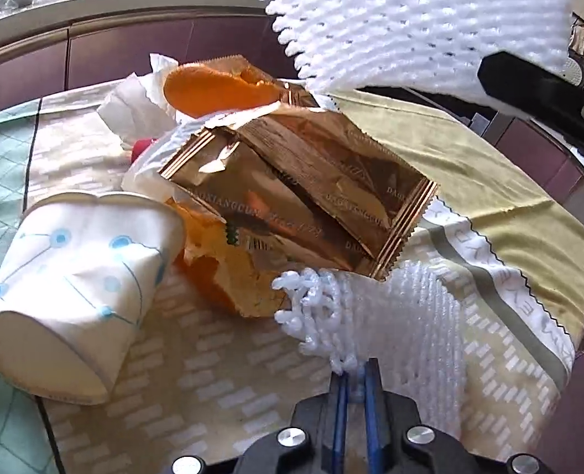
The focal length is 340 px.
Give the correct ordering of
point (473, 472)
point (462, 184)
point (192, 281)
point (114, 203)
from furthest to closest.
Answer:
point (462, 184) → point (192, 281) → point (114, 203) → point (473, 472)

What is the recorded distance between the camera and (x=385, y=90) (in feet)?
5.072

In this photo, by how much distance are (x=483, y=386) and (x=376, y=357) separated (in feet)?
0.326

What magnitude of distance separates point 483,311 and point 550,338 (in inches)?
3.15

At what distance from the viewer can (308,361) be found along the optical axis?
15.9 centimetres

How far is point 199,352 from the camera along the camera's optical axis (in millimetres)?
147

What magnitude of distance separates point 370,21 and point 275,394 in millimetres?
159

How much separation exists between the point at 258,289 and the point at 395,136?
0.343m

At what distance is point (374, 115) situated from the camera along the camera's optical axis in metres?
0.461

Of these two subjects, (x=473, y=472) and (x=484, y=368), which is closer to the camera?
(x=473, y=472)

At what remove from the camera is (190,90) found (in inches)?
7.01

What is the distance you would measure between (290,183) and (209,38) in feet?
2.900

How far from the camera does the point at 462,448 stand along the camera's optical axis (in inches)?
2.42

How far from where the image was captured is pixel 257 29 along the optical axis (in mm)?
945

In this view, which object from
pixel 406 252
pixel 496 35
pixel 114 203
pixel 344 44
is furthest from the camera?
pixel 406 252

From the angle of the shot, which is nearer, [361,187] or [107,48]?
[361,187]

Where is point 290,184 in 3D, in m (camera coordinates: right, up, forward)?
(-0.001, 0.019, 0.122)

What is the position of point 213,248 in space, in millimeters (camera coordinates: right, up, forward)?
(-38, -5, 163)

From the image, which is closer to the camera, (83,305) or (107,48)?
(83,305)

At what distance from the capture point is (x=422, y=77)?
11.4 centimetres

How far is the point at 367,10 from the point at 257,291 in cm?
13.2

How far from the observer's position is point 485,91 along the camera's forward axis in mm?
98

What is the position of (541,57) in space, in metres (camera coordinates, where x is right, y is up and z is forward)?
(0.079, 0.066, 0.081)
